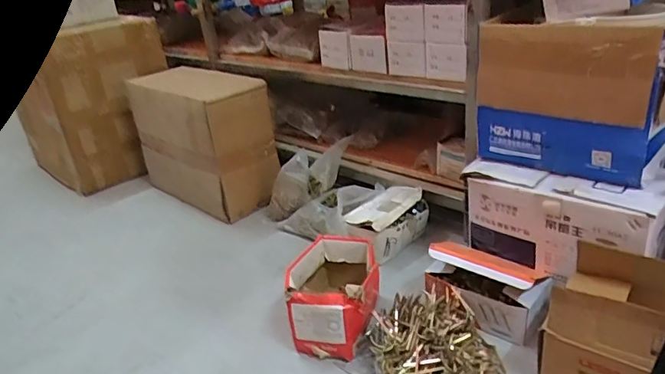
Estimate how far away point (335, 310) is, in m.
0.814
